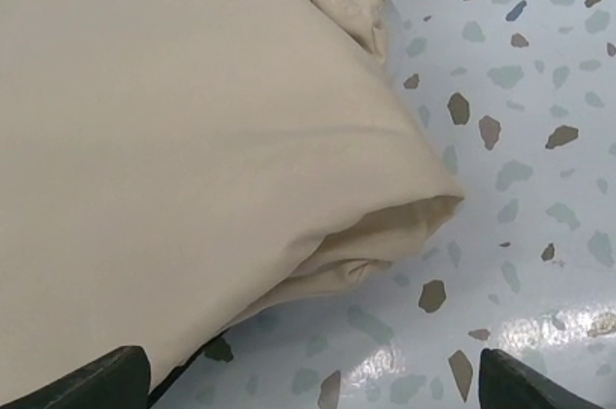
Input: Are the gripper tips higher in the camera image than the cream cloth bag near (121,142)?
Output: No.
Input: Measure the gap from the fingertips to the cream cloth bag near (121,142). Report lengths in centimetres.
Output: The fingertips are 12.6 cm from the cream cloth bag near (121,142).
